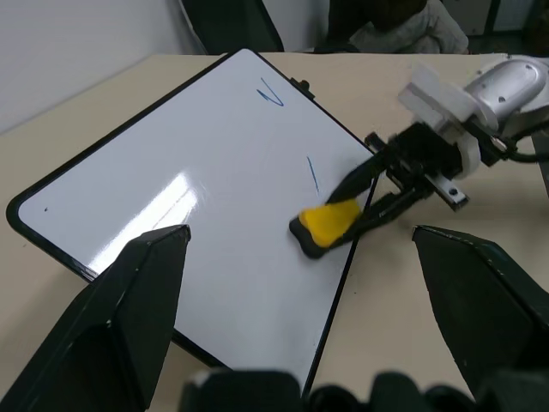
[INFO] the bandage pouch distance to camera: No bandage pouch in view
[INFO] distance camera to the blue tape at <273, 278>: Not in view
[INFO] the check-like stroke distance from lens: 0.335 meters
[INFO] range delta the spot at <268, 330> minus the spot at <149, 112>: -0.035 meters
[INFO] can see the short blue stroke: Yes
